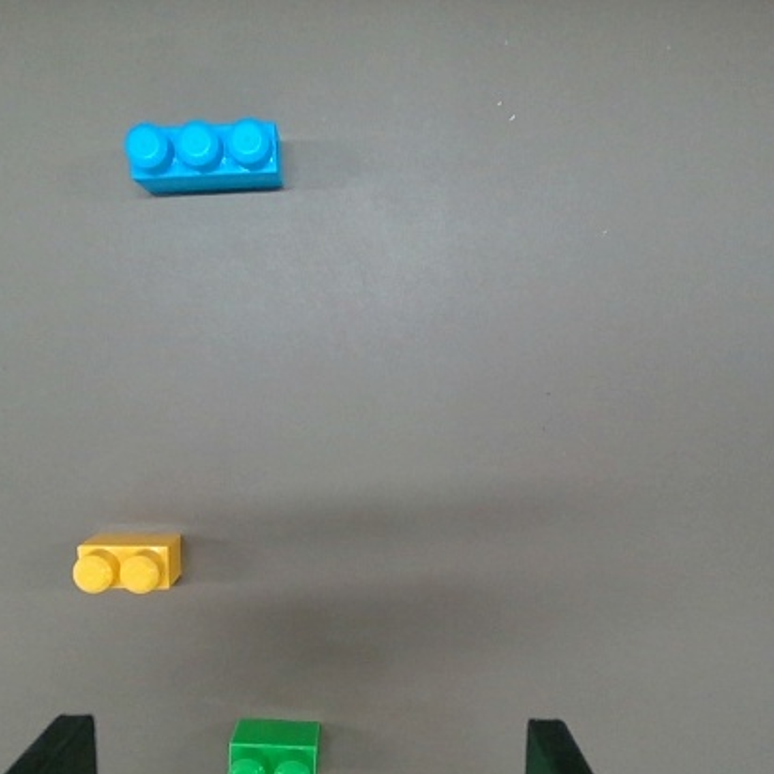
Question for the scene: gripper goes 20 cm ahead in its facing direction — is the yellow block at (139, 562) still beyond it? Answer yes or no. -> yes
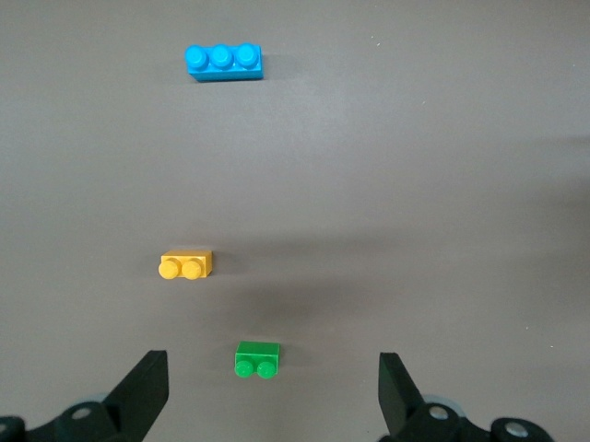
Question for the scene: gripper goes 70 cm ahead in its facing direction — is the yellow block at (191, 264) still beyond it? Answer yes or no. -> no
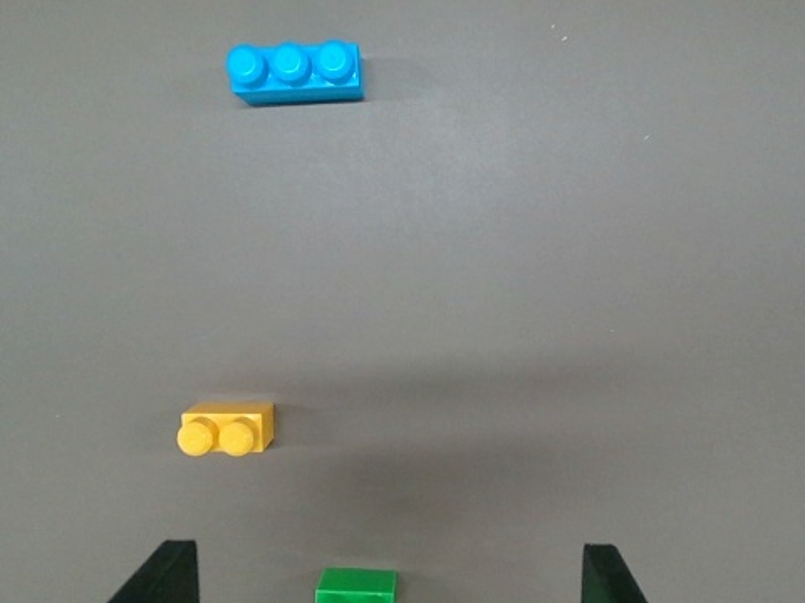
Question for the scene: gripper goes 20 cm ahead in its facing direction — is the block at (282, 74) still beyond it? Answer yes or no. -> yes
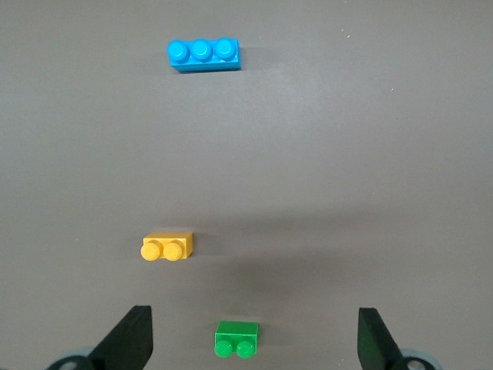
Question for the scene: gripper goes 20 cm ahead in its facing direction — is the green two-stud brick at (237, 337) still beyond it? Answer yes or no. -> yes
